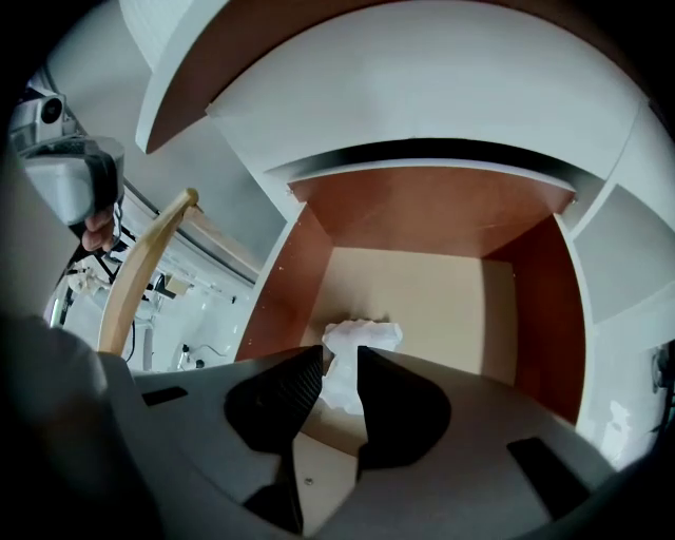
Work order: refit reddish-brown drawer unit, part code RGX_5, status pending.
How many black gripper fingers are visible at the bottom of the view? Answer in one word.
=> Two
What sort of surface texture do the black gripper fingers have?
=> The black fingers have fine ridges on them.
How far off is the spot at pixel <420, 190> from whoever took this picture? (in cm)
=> 12.8
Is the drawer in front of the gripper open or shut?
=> It is open.
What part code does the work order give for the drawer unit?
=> The work order gives the part code RGX_5.
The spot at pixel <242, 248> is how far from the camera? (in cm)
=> 28.4
